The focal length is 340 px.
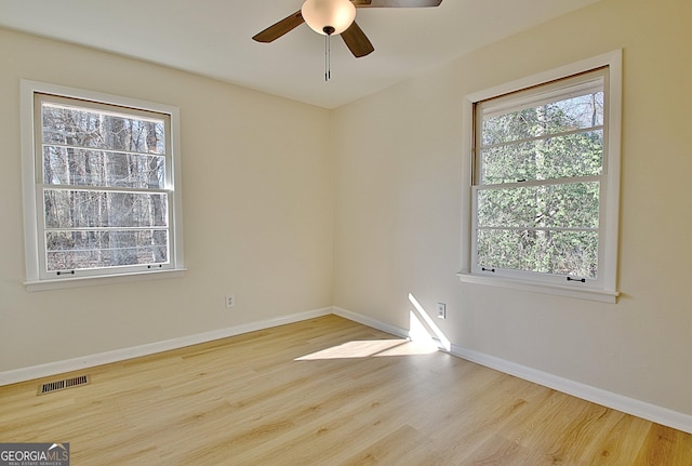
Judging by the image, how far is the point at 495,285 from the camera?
277 centimetres

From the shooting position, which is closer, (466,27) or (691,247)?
(691,247)

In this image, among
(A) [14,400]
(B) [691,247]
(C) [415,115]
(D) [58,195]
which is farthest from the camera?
(C) [415,115]

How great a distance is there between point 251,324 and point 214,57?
2.66 meters

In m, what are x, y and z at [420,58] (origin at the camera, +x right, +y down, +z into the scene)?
(0.65, -1.53, 2.98)

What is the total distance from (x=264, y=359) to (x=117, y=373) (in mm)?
1140

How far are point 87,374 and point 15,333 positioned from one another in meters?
0.58

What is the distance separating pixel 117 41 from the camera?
8.73ft

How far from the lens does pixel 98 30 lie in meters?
2.51

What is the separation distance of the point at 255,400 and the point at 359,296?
6.52 feet

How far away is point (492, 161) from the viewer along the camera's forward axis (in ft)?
9.46

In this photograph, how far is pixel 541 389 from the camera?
2.44 metres

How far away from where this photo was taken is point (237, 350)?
3184 mm

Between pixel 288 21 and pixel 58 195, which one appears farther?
pixel 58 195

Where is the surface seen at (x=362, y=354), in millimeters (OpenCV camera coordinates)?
(154, 1112, 3121)

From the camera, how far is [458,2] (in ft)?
7.20

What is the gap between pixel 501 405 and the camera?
2230mm

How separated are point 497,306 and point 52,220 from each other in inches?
143

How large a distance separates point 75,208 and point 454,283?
3278 mm

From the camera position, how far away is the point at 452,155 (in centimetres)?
304

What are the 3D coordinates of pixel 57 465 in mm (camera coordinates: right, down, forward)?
(-1465, 1182, 1729)

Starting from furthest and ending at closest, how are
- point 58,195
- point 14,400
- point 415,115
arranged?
point 415,115, point 58,195, point 14,400

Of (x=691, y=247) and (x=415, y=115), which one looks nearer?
(x=691, y=247)
